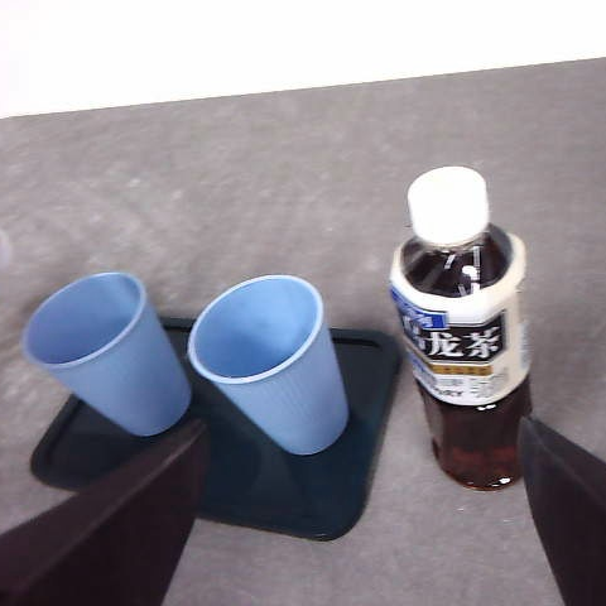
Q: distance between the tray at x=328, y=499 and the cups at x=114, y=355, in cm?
Approx. 16.2 centimetres
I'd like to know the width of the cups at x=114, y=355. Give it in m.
Approx. 0.075 metres
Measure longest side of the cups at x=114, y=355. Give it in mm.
Approx. 122 millimetres
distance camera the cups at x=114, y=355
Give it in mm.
Approx. 355 millimetres
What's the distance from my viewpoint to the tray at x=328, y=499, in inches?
Approx. 14.3 inches
